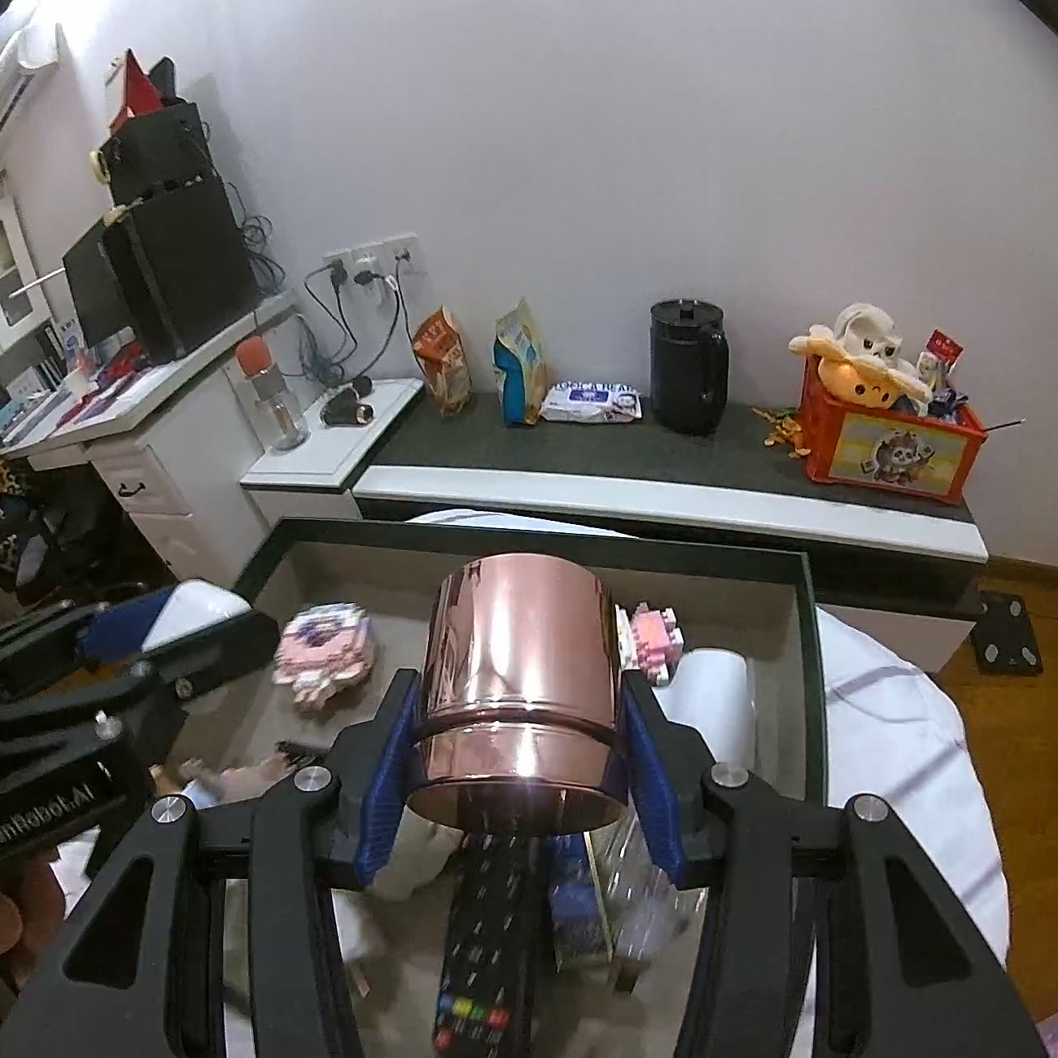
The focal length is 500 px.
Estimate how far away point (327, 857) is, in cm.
6.4
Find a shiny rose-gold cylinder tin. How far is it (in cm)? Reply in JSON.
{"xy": [514, 725], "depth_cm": 9.2}
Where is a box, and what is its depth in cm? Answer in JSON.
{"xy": [858, 446], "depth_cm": 67.9}
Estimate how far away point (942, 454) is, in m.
0.611
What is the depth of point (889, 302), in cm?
66.3
